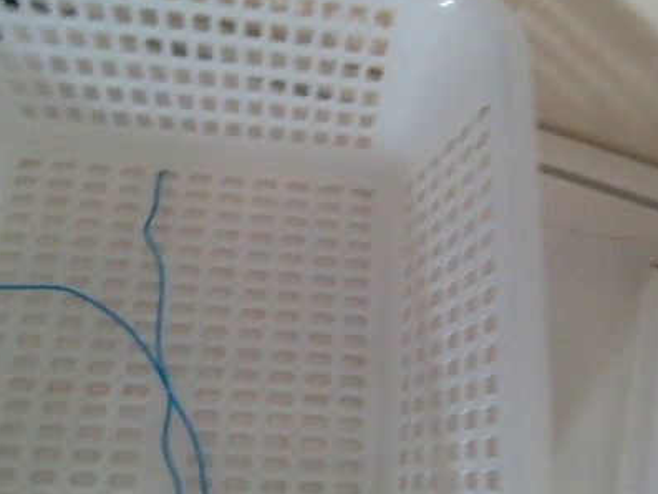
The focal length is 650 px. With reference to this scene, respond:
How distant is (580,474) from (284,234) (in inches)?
7.06

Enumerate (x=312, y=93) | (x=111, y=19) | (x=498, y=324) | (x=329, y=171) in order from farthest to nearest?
(x=329, y=171)
(x=312, y=93)
(x=111, y=19)
(x=498, y=324)

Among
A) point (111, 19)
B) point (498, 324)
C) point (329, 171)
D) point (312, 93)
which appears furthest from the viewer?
point (329, 171)

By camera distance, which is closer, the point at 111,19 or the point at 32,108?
the point at 111,19

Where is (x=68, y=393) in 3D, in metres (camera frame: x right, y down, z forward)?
(-0.111, 0.063, 0.285)

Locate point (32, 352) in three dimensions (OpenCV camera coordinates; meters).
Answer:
(-0.128, 0.046, 0.291)

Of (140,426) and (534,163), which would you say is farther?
(140,426)

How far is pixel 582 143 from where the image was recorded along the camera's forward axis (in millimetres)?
371

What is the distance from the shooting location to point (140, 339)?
0.295 metres

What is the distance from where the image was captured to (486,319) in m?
0.223

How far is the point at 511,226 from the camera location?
22.0 cm

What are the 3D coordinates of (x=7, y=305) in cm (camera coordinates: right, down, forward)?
(-14.1, 2.6, 29.7)

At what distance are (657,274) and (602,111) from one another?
0.094 meters

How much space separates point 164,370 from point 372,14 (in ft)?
0.569

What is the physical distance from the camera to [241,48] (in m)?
0.283

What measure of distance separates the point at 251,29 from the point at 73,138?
0.106 meters

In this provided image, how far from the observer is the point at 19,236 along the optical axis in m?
0.309

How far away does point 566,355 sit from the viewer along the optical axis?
0.310m

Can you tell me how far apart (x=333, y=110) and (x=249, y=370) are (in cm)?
12.4

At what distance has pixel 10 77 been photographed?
29.9cm

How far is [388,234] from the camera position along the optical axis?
316mm

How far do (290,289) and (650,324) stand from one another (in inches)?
6.93

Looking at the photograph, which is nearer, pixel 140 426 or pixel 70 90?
pixel 140 426
